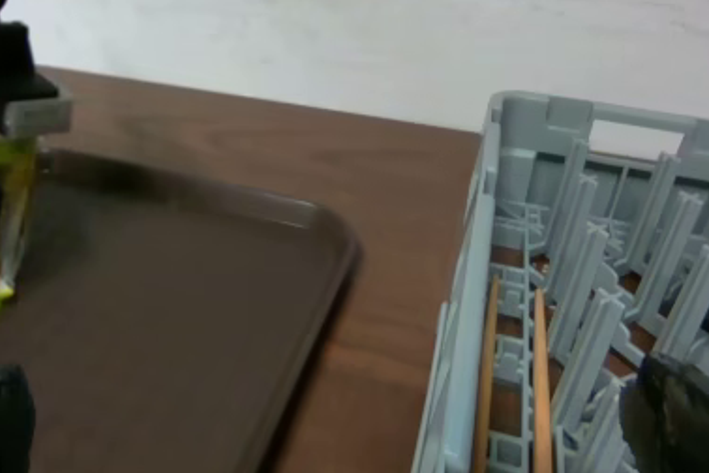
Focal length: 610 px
* **the brown serving tray at (184, 273) left-right offset:** left: 87 mm
